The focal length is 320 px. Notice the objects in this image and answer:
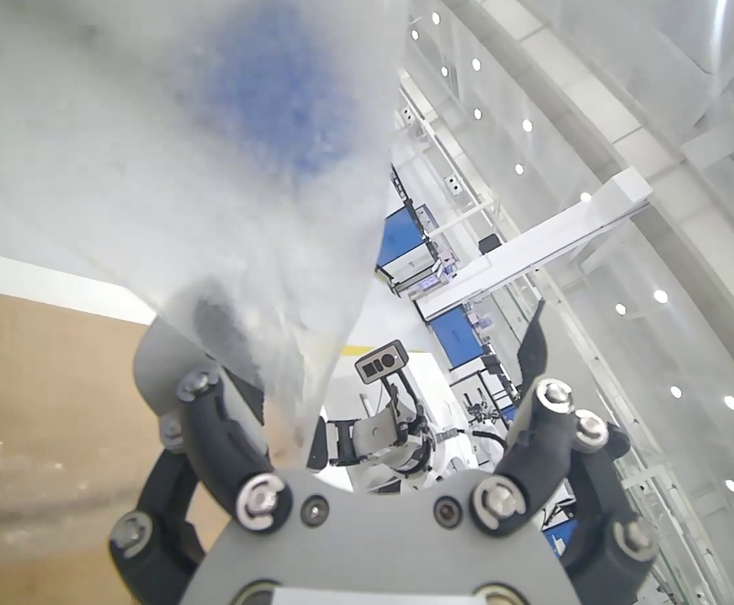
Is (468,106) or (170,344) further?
(468,106)

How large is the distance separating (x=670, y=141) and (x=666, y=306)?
2.68 m

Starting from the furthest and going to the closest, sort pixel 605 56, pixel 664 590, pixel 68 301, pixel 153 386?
pixel 664 590 > pixel 605 56 > pixel 68 301 > pixel 153 386

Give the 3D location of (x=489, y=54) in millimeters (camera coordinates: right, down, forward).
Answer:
(2122, -4347, 5107)

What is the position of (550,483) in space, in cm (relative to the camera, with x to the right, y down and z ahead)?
(3.8, 3.8, 6.4)

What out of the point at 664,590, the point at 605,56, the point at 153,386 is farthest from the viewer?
the point at 664,590

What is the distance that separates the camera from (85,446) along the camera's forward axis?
1.010 ft

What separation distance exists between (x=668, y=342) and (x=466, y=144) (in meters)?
5.14

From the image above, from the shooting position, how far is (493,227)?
6.47 m

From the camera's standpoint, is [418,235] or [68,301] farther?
[418,235]

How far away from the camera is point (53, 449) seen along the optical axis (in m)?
0.28

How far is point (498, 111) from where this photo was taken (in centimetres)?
553.8

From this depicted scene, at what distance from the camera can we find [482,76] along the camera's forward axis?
5.44m

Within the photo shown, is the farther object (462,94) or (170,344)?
(462,94)

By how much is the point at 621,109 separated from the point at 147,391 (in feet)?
22.44

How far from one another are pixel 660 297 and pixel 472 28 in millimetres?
5675

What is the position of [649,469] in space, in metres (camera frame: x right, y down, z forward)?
(5.679, 3.409, 5.857)

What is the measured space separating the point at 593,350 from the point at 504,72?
5.79m

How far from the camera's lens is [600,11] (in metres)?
4.02

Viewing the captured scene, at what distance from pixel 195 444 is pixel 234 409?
0.038ft

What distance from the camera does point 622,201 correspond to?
4476 mm

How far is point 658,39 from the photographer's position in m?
3.69

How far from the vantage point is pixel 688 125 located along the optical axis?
4075 mm
